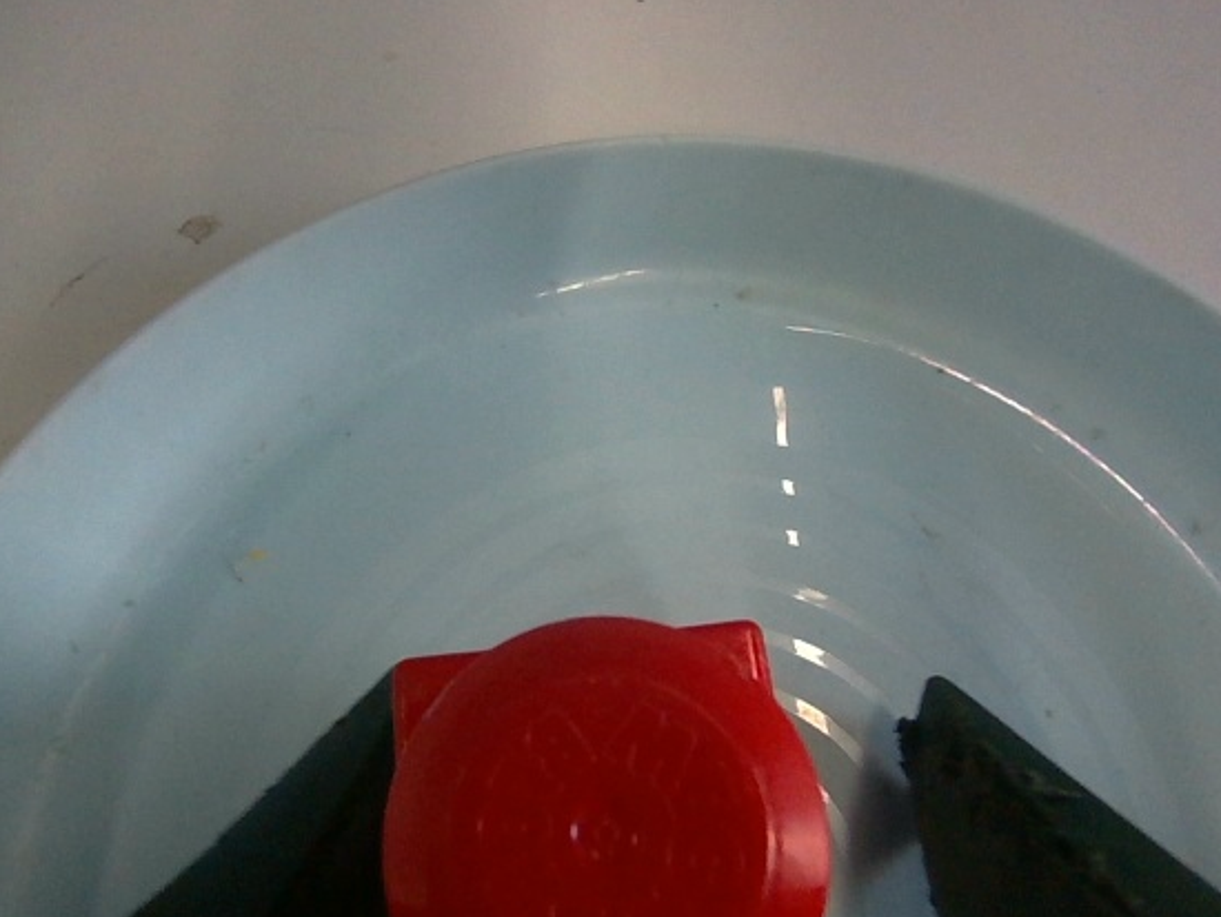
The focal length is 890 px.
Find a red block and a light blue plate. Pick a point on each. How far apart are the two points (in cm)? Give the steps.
Red block: at (609, 820), depth ≈ 6.5 cm
Light blue plate: at (296, 456), depth ≈ 12.1 cm
Offset in the image plane ≈ 5.0 cm
Depth offset = 12.1 − 6.5 = 5.6 cm
Total distance = √(offset in the image plane² + depth offset²) = √(5.0² + 5.6²) = 7.5 cm
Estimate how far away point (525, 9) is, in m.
0.163
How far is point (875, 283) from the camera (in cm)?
12.7
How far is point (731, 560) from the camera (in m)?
0.116
